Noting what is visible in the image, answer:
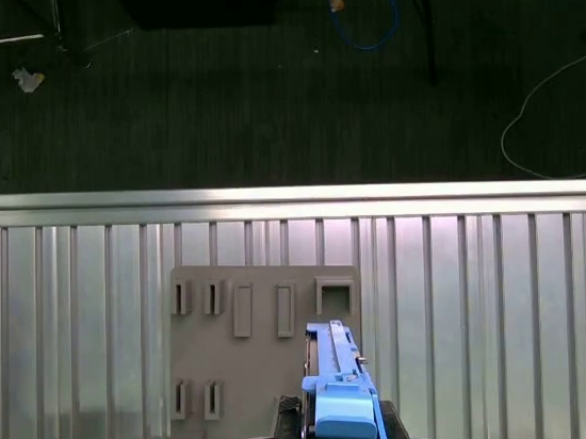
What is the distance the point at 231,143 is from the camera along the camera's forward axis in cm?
130.7

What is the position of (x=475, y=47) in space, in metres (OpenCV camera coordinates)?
(0.570, -0.536, 1.302)

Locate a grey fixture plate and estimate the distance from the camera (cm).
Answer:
[248,381], 45.0 cm

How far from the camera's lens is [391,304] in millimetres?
462

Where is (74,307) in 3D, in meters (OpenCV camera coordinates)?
(-0.245, 0.099, 0.476)

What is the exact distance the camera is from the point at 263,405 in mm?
448

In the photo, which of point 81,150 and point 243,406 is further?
point 81,150

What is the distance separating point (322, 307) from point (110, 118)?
3.698ft

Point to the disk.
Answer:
[335,355]

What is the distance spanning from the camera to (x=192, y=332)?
0.457 metres

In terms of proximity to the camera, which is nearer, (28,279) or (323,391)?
(323,391)

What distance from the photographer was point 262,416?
44.8 cm

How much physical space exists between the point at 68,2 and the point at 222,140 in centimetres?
64.0

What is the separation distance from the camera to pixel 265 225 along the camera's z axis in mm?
472

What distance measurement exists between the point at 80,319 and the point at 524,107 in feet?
4.380

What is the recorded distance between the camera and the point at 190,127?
131.5 cm

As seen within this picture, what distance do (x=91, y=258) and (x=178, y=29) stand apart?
107.1 centimetres

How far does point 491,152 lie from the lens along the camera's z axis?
1.277 metres

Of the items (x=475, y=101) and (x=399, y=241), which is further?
(x=475, y=101)
